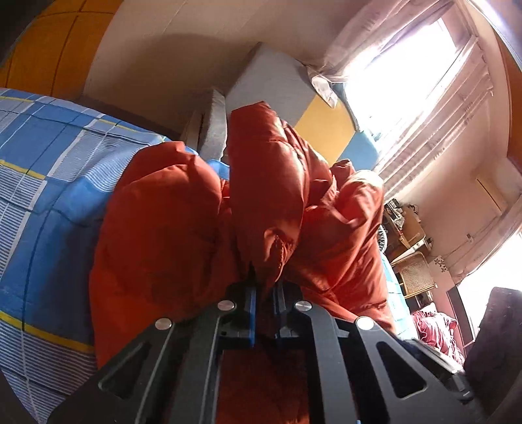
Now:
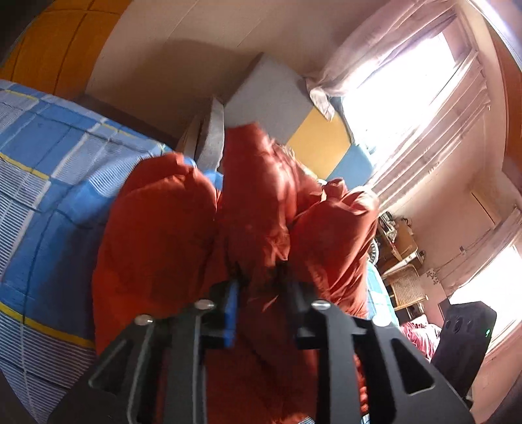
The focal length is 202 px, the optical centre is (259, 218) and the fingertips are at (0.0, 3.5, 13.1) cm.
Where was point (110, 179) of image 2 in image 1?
[108, 173]
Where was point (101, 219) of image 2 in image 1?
[98, 216]
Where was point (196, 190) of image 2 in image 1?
[198, 179]
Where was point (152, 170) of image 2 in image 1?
[151, 160]
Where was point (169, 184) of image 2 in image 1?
[169, 173]
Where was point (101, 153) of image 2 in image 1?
[98, 148]
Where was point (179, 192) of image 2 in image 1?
[180, 182]
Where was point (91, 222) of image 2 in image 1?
[88, 219]
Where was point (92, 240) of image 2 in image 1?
[90, 237]
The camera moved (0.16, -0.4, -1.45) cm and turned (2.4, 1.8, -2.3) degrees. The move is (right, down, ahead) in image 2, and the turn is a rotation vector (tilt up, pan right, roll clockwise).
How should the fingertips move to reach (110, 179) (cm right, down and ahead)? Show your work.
Match in image 1: (108, 173)
Lens distortion: too large to triangulate
Estimated depth: about 19.6 cm
Right of the camera: about -18.4 cm
Down from the camera: about -4.9 cm
From the fingertips = (right, down, depth) - fingertips = (-18.4, -4.9, 19.6) - (0.0, 3.5, 13.1) = (-18.4, -8.4, 6.5) cm
Between the fingers? no
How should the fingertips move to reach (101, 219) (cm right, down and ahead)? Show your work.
Match in image 1: (98, 216)
Lens distortion: large, but it has little effect on this depth
Corrected for the turn = (98, 216) rotated by (-2.4, -1.8, 2.3) degrees = (87, 218)
Disparity in x = 87 - 101 = -14 px
Pixels from centre = 87 - 259 = -172 px
Depth = (focal length * move right - pixels from centre * move ahead) / disparity = (202 * 0.16 - (-172) * (-1.45)) / (-14) = (32.32 - 249.4) / (-14) = -217.08 / (-14) = 15.5 cm
Right of the camera: about -15.8 cm
Down from the camera: about 0.2 cm
From the fingertips = (right, down, depth) - fingertips = (-15.8, 0.2, 15.5) - (0.0, 3.5, 13.1) = (-15.8, -3.3, 2.4) cm
Between the fingers? no
